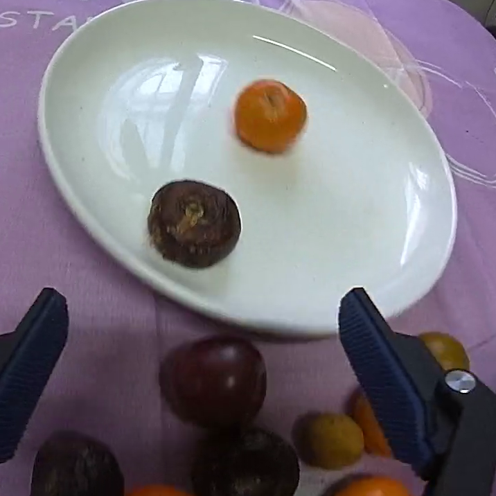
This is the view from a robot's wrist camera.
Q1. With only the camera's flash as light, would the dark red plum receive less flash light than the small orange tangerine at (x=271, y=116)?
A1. no

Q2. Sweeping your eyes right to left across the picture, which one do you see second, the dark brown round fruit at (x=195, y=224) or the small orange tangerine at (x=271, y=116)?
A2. the dark brown round fruit

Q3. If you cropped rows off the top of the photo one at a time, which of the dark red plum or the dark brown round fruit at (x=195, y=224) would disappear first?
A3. the dark brown round fruit

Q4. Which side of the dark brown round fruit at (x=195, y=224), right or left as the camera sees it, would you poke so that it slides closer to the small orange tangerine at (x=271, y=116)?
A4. left

